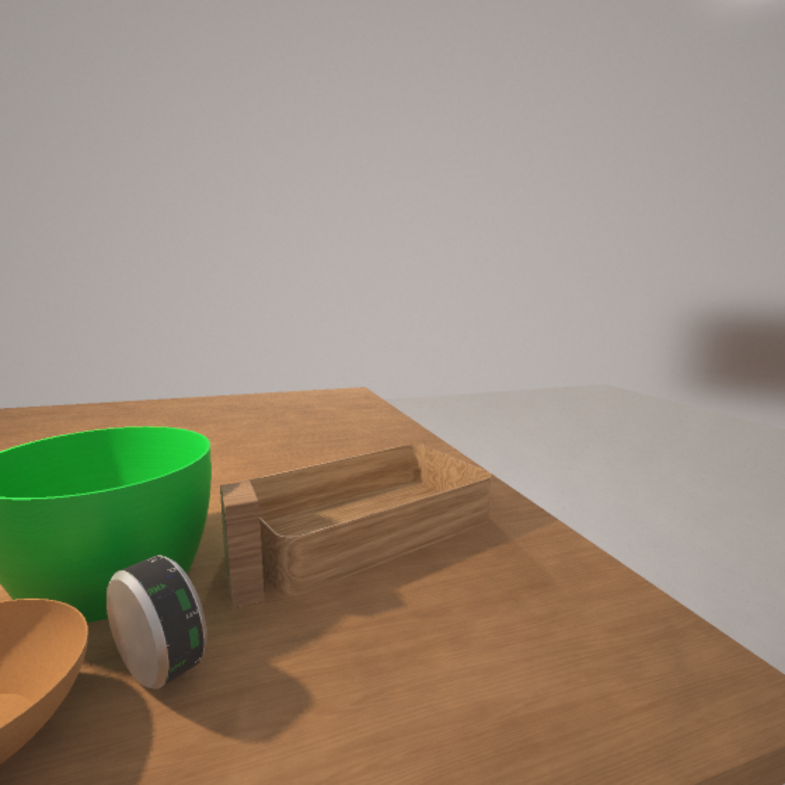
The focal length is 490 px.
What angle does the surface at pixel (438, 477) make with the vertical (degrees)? 0
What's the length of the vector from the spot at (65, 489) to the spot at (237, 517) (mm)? 240
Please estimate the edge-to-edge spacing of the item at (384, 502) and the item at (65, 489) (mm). 29
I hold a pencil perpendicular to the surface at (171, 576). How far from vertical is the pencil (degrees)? 24
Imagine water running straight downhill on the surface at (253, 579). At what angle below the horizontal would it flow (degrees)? 90
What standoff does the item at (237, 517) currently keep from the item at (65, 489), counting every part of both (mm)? 16
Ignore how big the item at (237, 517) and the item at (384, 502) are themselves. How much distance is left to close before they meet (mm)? 6
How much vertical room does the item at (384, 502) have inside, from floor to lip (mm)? 57
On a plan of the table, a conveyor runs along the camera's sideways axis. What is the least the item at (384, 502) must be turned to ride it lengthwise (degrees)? 36
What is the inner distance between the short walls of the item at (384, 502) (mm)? 275
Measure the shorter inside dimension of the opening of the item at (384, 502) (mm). 155
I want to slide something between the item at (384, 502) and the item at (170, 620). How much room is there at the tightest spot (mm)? 99
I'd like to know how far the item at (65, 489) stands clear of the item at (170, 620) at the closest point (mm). 26
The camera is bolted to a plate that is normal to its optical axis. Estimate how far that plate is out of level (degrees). 78
